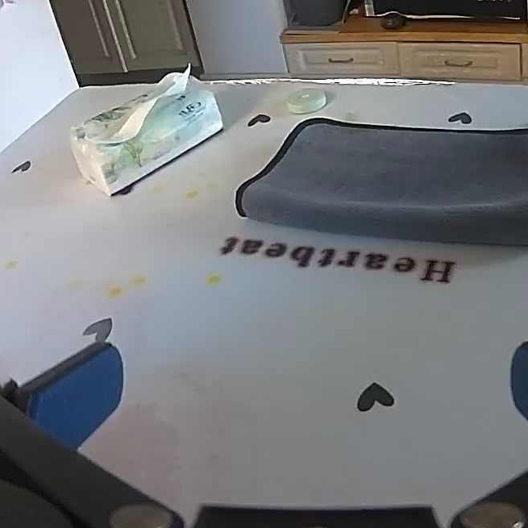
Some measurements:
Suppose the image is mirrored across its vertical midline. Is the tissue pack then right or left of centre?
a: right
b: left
a

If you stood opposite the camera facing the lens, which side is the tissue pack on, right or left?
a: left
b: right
b

